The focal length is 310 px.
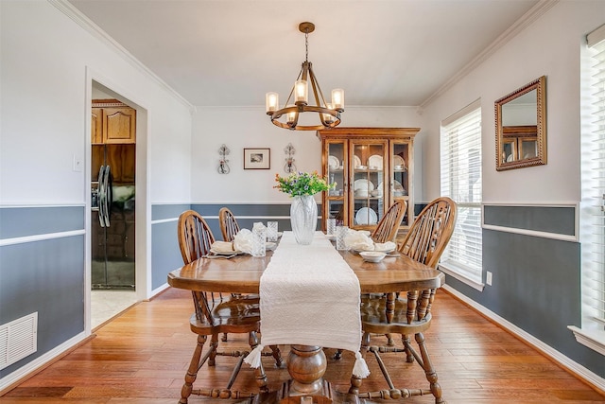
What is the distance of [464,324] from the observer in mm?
2520

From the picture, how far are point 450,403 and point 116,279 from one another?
3.39m

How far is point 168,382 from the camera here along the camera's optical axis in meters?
1.72

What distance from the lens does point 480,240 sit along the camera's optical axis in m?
2.92

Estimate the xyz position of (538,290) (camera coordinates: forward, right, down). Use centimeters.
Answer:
(210, 160, 60)

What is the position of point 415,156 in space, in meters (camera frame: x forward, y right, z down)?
(4.17, 1.52, -0.61)

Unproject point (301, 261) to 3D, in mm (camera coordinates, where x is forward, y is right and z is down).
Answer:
(1366, -6, 262)

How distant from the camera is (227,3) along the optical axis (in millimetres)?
2008

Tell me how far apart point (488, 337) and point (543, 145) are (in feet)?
4.60

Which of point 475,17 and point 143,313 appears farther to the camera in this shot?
point 143,313

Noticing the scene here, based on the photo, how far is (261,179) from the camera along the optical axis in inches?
165

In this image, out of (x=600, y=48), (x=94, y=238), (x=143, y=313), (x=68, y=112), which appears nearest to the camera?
(x=600, y=48)

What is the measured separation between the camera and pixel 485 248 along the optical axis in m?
2.75

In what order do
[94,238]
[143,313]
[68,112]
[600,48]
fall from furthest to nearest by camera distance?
[94,238] → [143,313] → [68,112] → [600,48]

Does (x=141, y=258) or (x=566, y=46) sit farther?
(x=141, y=258)

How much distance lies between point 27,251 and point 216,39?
6.32ft

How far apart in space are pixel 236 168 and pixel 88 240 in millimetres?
2171

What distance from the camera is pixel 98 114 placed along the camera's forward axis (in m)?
3.38

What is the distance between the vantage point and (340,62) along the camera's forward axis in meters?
2.86

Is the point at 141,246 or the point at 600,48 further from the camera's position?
the point at 141,246

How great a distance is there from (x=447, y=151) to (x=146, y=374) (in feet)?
11.6

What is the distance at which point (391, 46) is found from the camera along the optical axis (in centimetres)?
257

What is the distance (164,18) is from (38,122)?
3.50 feet
